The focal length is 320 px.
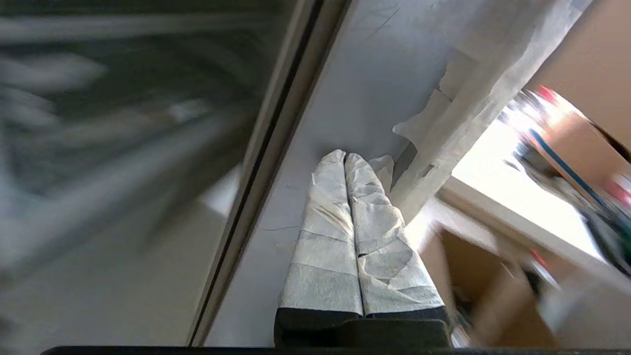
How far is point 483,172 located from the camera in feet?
2.475

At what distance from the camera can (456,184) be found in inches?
27.43
